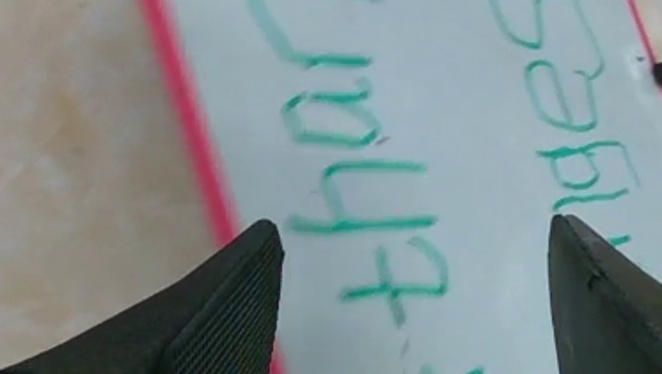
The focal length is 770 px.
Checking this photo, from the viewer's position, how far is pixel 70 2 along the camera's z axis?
18.09 inches

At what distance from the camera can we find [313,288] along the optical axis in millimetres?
230

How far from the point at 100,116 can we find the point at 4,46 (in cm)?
6.9

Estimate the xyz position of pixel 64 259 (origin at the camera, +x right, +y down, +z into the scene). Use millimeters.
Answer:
(-147, 40, 451)

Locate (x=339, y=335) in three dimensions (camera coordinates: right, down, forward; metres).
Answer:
(0.003, 0.044, 0.231)

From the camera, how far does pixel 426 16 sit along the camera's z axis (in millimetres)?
293

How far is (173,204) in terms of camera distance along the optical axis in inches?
17.68

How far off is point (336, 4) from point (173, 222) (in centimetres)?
22.1

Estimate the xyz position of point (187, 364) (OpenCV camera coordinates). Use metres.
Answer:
(-0.016, 0.020, 0.090)

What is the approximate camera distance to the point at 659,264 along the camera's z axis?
35.8cm

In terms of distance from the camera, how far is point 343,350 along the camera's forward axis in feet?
0.757

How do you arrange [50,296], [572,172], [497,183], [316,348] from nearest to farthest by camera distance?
[316,348] → [497,183] → [572,172] → [50,296]

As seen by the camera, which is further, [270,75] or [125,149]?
[125,149]

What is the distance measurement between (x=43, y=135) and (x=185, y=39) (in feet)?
0.859

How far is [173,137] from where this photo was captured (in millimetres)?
452

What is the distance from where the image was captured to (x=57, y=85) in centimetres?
45.7

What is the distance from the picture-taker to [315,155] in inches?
9.56

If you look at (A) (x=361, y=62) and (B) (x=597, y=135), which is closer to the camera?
(A) (x=361, y=62)

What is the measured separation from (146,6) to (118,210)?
0.810ft

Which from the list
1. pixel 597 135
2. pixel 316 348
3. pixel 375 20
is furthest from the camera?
pixel 597 135

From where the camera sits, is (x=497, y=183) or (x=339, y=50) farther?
(x=497, y=183)

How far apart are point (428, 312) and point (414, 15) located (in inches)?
4.43
